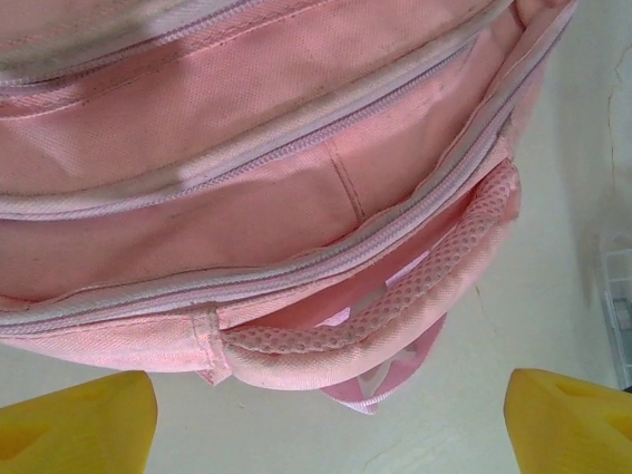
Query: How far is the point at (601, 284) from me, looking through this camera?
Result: The point at (601, 284) sits about 0.252 m away.
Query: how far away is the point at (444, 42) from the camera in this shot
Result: Close to 0.138 m.
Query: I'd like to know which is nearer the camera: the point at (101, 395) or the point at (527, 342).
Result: The point at (101, 395) is nearer the lens.
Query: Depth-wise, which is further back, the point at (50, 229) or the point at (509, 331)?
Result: The point at (509, 331), by depth.
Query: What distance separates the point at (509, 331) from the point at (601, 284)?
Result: They're about 0.070 m apart.
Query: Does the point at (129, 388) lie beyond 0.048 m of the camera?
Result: yes
